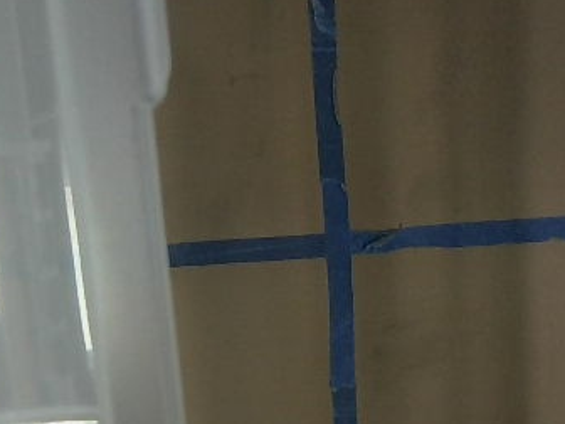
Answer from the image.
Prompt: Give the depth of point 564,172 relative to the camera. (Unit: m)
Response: Maybe 0.311 m.

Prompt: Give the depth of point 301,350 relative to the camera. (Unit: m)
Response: Maybe 0.324 m.

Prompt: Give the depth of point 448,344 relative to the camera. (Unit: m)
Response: Maybe 0.324 m.

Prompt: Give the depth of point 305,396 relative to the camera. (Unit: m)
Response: Maybe 0.328 m.

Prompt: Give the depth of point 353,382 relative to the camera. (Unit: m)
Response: Maybe 0.327 m.

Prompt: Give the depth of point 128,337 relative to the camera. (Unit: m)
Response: Maybe 0.189 m.

